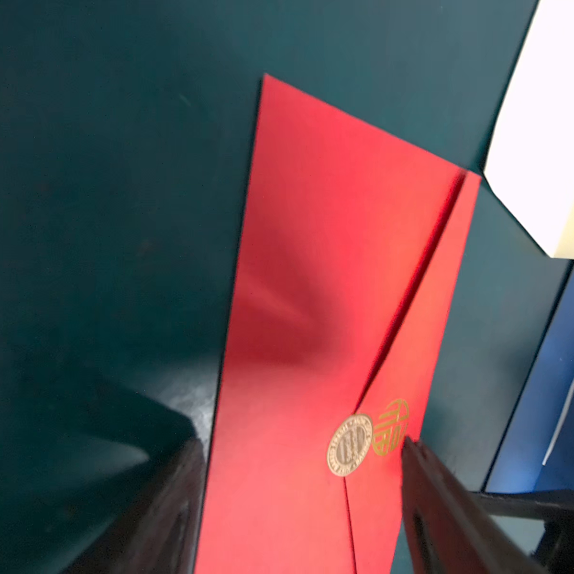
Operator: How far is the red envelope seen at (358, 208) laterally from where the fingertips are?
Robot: right 19mm
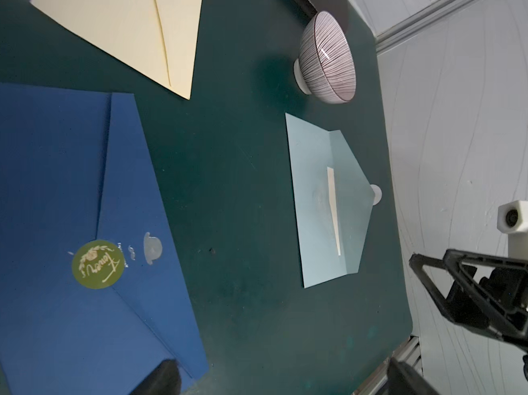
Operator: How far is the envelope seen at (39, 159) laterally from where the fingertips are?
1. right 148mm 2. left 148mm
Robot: 2
